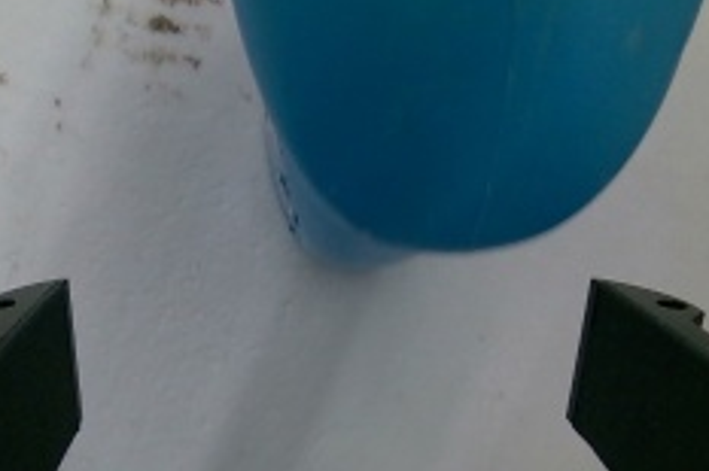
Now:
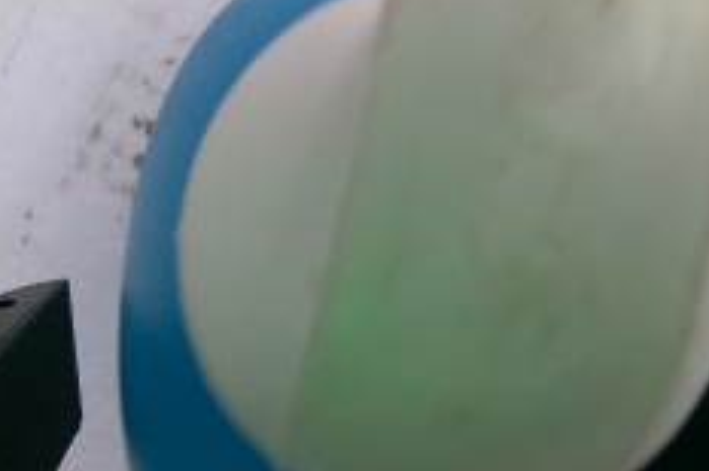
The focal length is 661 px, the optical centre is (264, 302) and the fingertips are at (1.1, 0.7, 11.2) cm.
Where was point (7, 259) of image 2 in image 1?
[46, 151]
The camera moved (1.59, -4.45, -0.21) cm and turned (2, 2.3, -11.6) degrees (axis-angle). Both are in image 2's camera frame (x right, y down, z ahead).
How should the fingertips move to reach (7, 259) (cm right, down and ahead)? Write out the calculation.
Match in image 1: (46, 151)
Lens distortion: small
With the camera's turn undone = (46, 151) rotated by (-2, -2.3, 11.6) degrees = (51, 130)
Parallax in y = 130 - 259 = -129 px
Pixels from centre = 130 - 302 = -172 px
Depth = (focal length * move down - pixels from centre * move ahead) / parallax = (661 * (-4.45) - (-172) * (-0.21)) / (-129) = (-2941.45 - 36.12) / (-129) = -2977.57 / (-129) = 23.1 cm
Right of the camera = (x - centre x) * depth / focal length = (7 - 264) * 23.1 / 661 = -9.0 cm
Down from the camera = (y - centre y) * depth / focal length = (259 - 302) * 23.1 / 661 = -1.5 cm
Offset = (right, down, depth) - fingertips = (-9.0, -1.5, 23.1) - (1.1, 0.7, 11.2) = (-10.1, -2.2, 11.9) cm
Between the fingers? no
